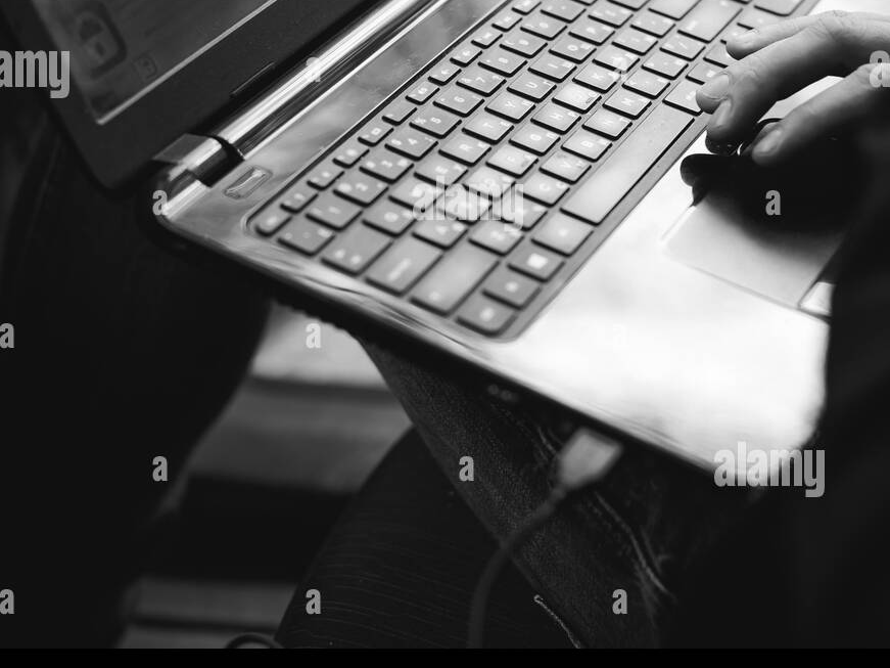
### camera to the laptop keyboard @ (543, 118) distance pls
Give it in centimetres. Number only.
62.5

### camera to the laptop hinge @ (406, 3) distance pls
Give it in centimetres. Number only.
67.8

### camera to the spacebar key @ (627, 164) distance pls
Give it in centimetres. Number only.
60.6

### camera to the touchpad @ (763, 222) distance pls
Give it in centimetres. Number only.
58.3

### camera to point (282, 215) distance pls
Give it in centimetres. Number only.
57.4

### camera to point (751, 399) distance pls
Give it in centimetres. Number only.
51.9

